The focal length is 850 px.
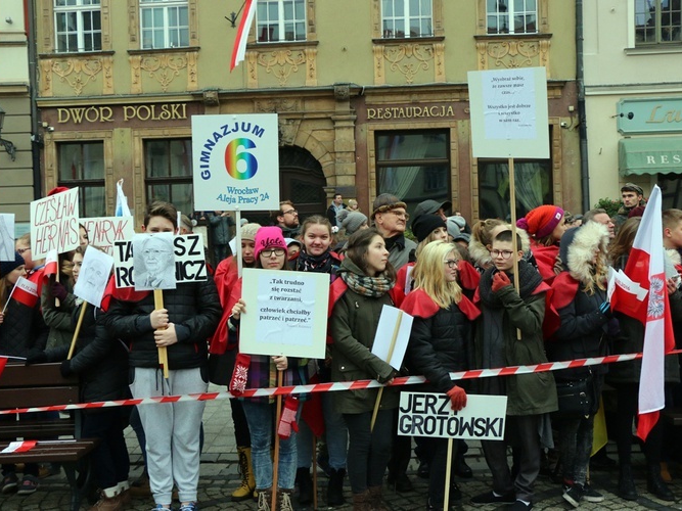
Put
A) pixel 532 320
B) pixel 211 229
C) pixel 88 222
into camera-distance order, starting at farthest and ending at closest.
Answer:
pixel 211 229 > pixel 88 222 > pixel 532 320

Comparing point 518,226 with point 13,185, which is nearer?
point 518,226

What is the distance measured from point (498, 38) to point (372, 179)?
12.7 ft

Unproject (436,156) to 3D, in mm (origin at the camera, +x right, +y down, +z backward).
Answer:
(1995, -2070, -17738)

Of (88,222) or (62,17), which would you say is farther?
(62,17)

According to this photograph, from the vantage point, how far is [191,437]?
5.51 metres

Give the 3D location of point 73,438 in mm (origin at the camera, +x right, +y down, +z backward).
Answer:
(-1854, 1270, -5844)

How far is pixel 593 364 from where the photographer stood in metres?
5.57

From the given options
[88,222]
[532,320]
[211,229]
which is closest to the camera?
[532,320]

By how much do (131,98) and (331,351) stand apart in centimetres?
1331

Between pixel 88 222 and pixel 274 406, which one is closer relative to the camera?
pixel 274 406

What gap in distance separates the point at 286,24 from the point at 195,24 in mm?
1894

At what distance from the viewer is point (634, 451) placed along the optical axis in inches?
264

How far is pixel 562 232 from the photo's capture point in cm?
619

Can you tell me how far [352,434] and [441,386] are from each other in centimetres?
66

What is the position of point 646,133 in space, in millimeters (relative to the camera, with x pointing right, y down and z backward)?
(6189, -2474, -17121)

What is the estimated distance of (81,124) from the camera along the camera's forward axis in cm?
1783

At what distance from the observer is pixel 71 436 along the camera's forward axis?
19.5 feet

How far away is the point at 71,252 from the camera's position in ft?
21.6

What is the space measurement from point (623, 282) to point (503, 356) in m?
0.93

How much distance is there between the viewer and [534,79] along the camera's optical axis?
5643 mm

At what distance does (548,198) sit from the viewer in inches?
697

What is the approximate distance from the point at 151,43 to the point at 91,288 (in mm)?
13241
